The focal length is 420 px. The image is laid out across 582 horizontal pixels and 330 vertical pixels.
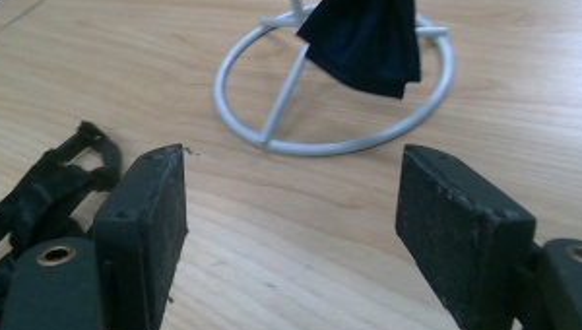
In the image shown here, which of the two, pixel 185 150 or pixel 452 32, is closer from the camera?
pixel 185 150

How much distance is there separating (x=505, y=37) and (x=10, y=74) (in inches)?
14.03

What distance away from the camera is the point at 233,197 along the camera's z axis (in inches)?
7.98

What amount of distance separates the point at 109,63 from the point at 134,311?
27.7cm

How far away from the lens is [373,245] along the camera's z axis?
174 mm

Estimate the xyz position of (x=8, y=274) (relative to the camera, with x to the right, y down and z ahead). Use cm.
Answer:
(-12.6, 4.9, 18.0)

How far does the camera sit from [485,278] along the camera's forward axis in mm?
75

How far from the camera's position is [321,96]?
23.7 cm

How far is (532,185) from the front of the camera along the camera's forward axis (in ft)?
0.589

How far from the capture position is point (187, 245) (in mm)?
189

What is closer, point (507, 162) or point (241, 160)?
point (507, 162)

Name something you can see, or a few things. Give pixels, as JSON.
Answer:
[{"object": "tie", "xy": [26, 204]}]

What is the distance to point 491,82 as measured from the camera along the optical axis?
8.68 inches

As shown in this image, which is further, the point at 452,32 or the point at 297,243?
the point at 452,32

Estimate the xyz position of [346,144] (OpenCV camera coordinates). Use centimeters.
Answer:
(2.6, -1.0, 20.5)

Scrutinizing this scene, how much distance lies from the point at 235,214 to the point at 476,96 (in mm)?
132

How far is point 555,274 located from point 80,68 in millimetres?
326

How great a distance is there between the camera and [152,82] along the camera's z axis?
27.7 centimetres
